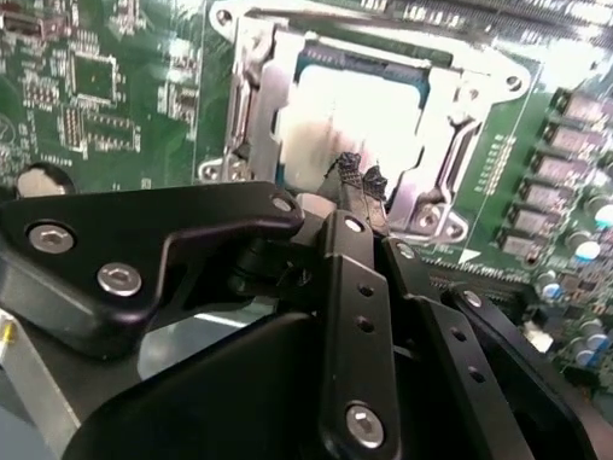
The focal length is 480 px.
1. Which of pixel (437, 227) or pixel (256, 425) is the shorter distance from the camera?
In the depth comparison of pixel (437, 227) and pixel (256, 425), the closer one is pixel (256, 425).
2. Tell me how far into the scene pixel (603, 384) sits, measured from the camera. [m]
The estimated depth of pixel (603, 384) from the camera is 0.206 m.
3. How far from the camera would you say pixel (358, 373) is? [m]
The distance from the camera to pixel (358, 373) is 0.070 m.
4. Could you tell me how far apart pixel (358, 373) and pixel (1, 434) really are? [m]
Straight-line distance, pixel (358, 373) to pixel (1, 434): 0.138 m.
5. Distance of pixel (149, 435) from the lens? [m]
Pixel (149, 435) lies at roughly 0.058 m from the camera.
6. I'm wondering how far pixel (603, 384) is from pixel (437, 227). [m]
distance from pixel (437, 227) to pixel (603, 384) is roughly 0.111 m
